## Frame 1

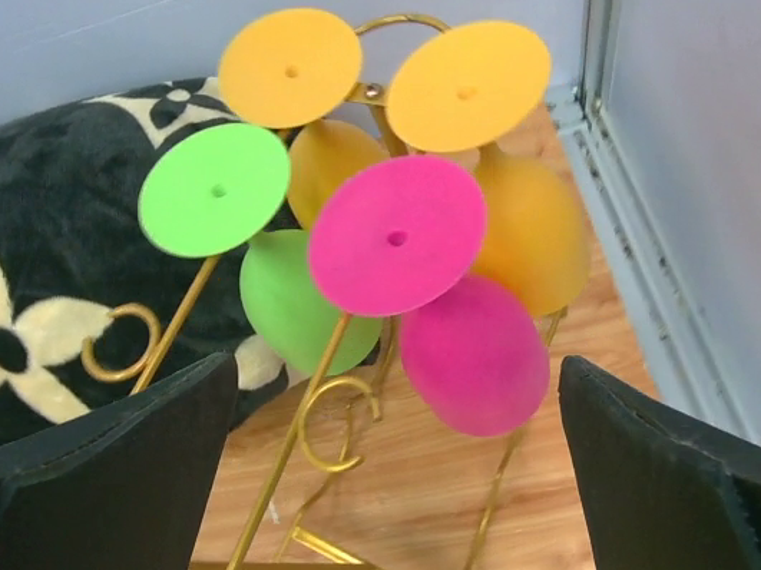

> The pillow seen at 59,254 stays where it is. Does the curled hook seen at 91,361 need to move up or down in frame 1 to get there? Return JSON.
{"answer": "up"}
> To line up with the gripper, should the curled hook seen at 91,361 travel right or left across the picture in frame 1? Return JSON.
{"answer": "right"}
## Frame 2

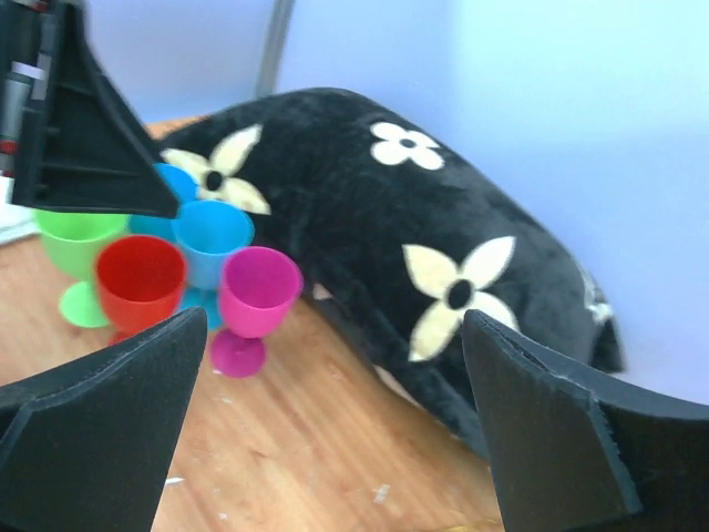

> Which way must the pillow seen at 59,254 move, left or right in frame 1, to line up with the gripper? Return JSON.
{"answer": "right"}
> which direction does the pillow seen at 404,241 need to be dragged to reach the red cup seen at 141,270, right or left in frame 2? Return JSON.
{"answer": "left"}
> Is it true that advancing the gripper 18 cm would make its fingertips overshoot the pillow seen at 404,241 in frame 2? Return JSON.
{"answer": false}
